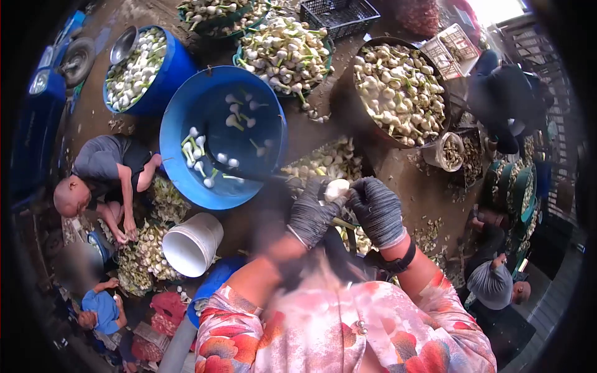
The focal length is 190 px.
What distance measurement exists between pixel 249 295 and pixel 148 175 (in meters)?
0.888

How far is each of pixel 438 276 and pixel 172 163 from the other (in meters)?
1.076

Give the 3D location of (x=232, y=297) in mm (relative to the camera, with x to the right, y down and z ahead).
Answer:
(-115, 185, 276)

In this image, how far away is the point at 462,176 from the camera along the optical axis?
3.875 feet

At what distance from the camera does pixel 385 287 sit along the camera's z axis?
255 millimetres

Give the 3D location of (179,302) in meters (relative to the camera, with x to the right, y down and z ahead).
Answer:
(-1.027, 0.958, 1.175)

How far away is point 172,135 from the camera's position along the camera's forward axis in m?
0.752

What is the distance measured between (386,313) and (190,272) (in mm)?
1118

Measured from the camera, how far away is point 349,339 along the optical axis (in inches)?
6.52

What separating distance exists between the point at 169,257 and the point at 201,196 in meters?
0.532

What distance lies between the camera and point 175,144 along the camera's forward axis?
803 mm

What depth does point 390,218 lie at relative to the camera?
30.0 cm

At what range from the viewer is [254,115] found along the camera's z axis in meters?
0.849

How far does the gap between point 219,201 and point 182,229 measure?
353 millimetres

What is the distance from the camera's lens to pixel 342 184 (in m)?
0.359

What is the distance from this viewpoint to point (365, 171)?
989 millimetres

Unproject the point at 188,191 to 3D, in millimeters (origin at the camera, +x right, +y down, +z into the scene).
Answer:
(-516, 8, 779)

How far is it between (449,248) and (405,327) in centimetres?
185.3
